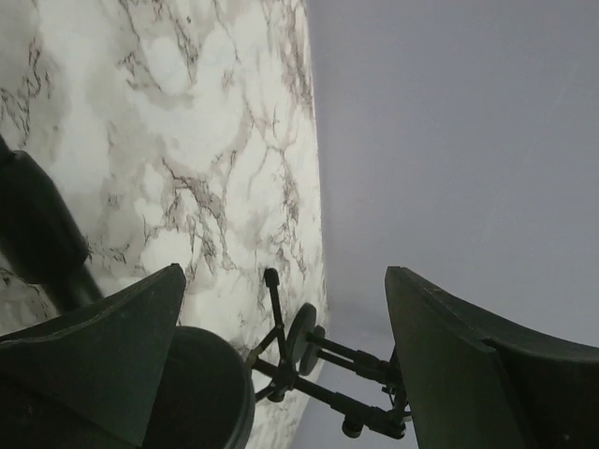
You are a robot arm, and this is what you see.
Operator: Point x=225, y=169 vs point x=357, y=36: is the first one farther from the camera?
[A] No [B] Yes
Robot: A
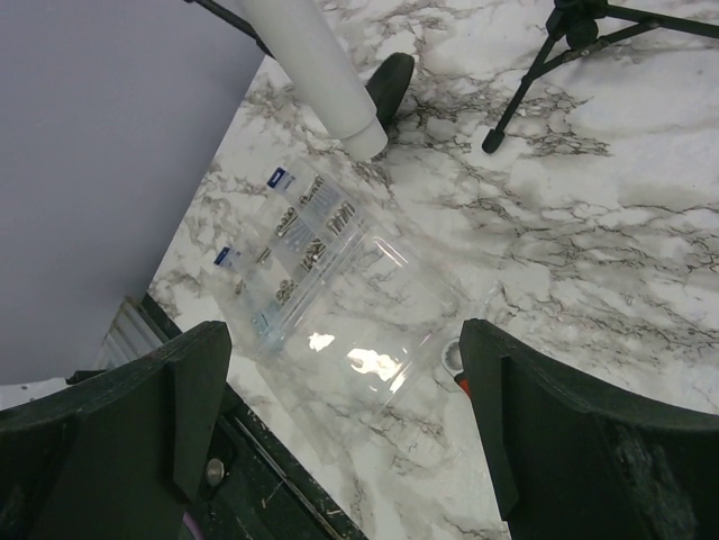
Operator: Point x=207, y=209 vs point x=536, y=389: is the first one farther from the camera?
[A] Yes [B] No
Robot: A
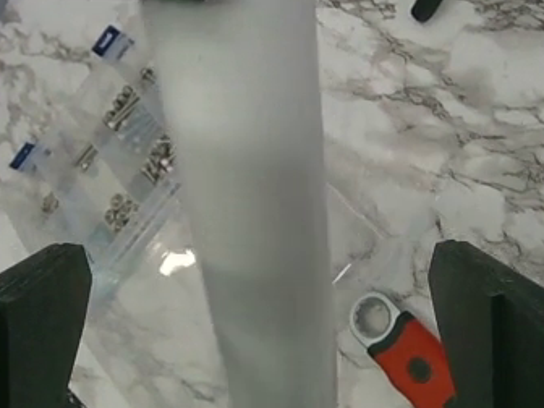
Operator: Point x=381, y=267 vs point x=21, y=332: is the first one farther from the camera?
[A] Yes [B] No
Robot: A
